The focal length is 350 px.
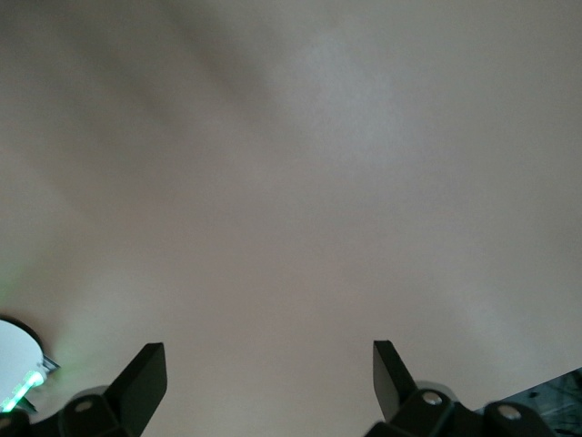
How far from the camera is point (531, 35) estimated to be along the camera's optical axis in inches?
16.12

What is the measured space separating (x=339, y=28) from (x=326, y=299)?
0.39 metres

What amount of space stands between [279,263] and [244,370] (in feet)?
0.81

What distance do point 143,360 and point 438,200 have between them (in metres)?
0.46

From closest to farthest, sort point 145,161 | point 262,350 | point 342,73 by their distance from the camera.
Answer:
point 342,73 → point 145,161 → point 262,350

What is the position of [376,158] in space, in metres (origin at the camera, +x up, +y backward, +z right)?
(0.082, -0.473, 0.111)

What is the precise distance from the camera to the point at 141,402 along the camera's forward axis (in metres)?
0.12

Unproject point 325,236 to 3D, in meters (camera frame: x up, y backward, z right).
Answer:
(-0.024, -0.525, 0.047)

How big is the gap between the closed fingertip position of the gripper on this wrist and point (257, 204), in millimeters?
347

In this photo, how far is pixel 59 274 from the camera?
545 mm

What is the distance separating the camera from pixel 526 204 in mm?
510

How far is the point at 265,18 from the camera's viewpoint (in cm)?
39.5

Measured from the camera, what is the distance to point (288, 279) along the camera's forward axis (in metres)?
0.56

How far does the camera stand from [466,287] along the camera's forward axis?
0.58 m

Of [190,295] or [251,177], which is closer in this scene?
[251,177]

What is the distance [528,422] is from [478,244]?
0.50 metres

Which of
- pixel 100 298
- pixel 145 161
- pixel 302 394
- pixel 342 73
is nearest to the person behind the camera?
pixel 342 73

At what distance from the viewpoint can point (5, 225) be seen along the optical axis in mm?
504

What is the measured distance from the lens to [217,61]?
41.4cm

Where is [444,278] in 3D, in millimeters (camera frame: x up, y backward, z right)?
(-94, -566, 244)

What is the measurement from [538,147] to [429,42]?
0.697ft

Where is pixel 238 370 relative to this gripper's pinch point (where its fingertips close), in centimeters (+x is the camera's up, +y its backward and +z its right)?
(-21.8, -48.6, -9.0)

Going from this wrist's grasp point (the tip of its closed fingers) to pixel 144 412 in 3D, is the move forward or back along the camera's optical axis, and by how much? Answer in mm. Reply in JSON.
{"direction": "back", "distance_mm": 36}

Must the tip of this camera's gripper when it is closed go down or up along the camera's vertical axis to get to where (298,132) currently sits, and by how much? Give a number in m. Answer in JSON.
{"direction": "up", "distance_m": 0.173}

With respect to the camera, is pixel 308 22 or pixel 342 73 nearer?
pixel 308 22

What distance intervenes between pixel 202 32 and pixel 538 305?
0.67m
